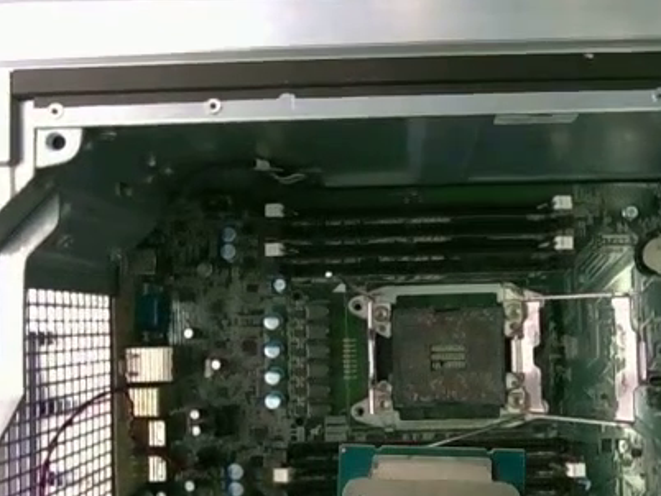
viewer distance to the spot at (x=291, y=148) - 29.4cm
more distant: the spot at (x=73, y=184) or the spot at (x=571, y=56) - The spot at (x=73, y=184)
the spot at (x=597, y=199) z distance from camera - 33.8cm
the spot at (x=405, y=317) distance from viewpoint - 34.0cm
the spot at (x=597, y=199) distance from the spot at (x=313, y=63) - 20.1cm
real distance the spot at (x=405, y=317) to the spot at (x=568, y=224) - 9.6cm
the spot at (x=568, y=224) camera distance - 32.4cm
